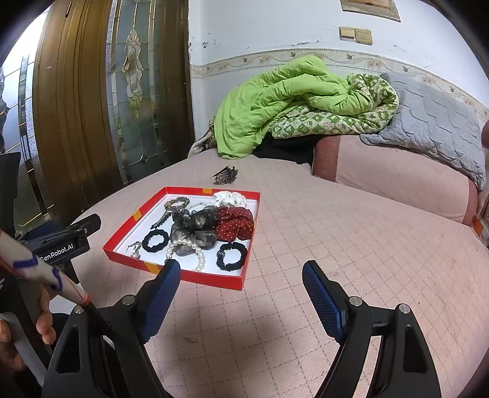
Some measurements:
Query: I'm trying to tell which is farther from the camera, the black scrunchie at (235,245) or the green quilt at (301,86). Tell me briefly.
Result: The green quilt lies farther out.
Query: Compute the norm of the vector from the green quilt at (301,86) to the black scrunchie at (235,245). Answer in centimetres. Tell me briefly.
Result: 67.0 cm
Query: Does a 10 cm opening suffice to grasp the black scrunchie at (235,245) across its width? Reply YES or NO.
Result: YES
